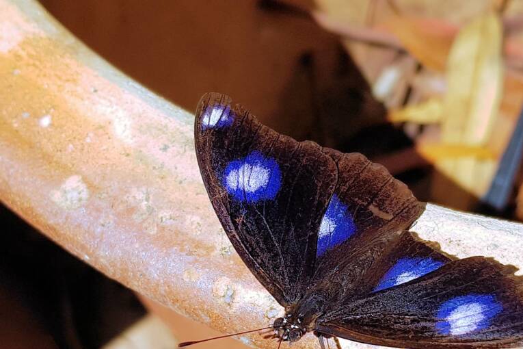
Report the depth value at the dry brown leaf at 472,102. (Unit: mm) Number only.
241
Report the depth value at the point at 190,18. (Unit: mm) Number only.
223
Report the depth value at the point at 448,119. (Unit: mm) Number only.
243
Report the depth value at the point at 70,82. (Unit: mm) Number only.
152
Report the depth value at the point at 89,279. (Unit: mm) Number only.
251
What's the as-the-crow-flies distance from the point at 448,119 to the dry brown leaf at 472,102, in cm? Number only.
0.7
